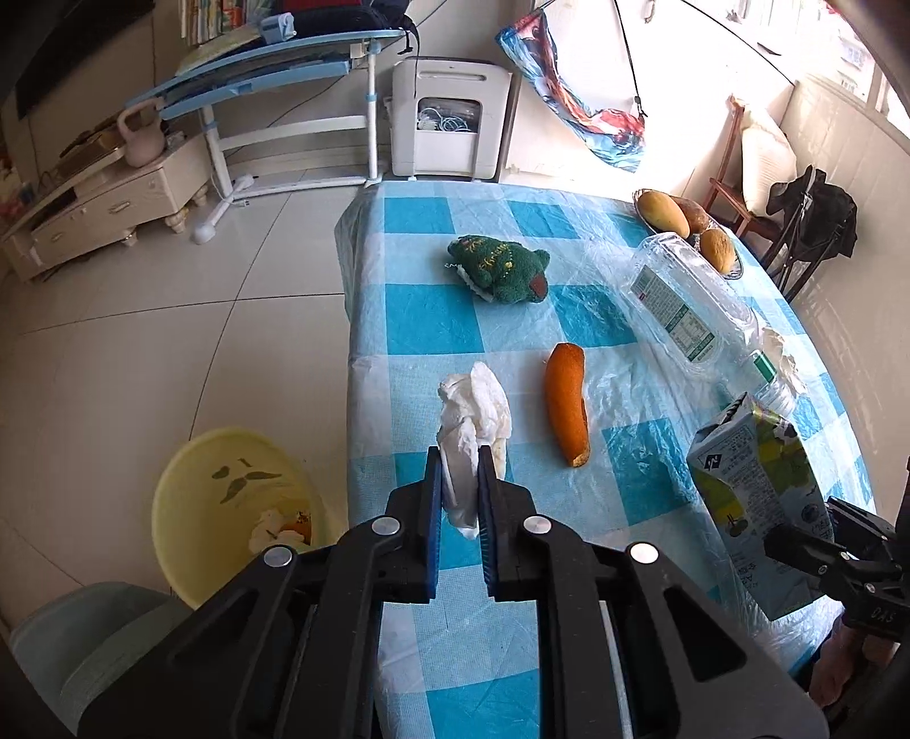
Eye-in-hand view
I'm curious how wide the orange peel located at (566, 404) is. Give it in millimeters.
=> That'd be about 20 millimeters.
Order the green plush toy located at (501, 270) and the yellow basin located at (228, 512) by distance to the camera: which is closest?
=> Going with the green plush toy.
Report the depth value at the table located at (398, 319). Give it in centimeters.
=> The camera is 20.5 centimeters from the table located at (398, 319).
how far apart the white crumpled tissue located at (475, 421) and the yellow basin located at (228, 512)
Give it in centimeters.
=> Looks like 46.8 centimeters.
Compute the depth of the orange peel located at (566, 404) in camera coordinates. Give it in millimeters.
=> 168 millimeters, roughly.
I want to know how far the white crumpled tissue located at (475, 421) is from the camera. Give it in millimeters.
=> Around 124 millimeters.
